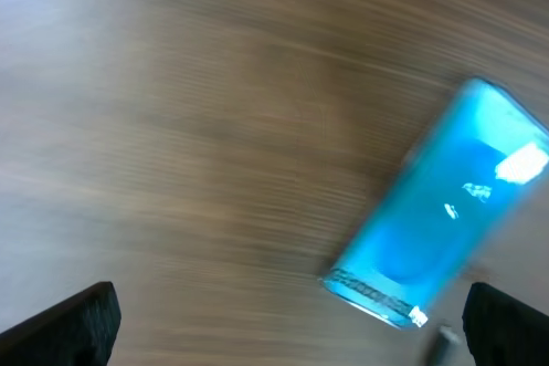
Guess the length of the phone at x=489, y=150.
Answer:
15.2 cm
